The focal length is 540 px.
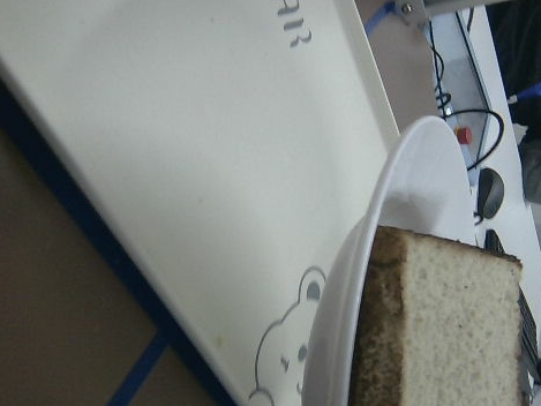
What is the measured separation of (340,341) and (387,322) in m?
0.015

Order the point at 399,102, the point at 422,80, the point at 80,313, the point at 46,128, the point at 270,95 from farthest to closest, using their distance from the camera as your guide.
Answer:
the point at 422,80 > the point at 399,102 > the point at 270,95 > the point at 80,313 > the point at 46,128

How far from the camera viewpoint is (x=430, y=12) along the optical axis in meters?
0.482

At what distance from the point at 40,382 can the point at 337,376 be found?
125 mm

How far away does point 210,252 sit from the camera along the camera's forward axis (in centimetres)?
28.6

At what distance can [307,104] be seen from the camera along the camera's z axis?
0.365 m

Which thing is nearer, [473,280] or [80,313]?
[473,280]

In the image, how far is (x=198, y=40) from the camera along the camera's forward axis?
28.1cm

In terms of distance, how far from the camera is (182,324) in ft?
0.862

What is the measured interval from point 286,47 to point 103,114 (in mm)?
154

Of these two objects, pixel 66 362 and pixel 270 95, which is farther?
pixel 270 95

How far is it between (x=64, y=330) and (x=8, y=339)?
22mm

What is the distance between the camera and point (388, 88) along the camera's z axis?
47.3 cm

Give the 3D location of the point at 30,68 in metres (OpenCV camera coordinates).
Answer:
(-0.092, -0.052, 0.208)

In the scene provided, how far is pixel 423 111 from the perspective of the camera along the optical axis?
0.543 meters

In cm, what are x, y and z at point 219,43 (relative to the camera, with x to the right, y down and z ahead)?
(-2.8, -8.8, 29.5)

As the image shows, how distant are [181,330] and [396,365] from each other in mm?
144

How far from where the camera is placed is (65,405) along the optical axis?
22.0cm

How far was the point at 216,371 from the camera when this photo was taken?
281 millimetres

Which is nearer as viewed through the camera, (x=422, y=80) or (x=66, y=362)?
(x=66, y=362)

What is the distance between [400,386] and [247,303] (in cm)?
16.5

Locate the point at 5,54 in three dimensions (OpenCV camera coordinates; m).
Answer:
(-0.096, -0.054, 0.196)

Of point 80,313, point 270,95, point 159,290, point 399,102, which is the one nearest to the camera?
point 80,313
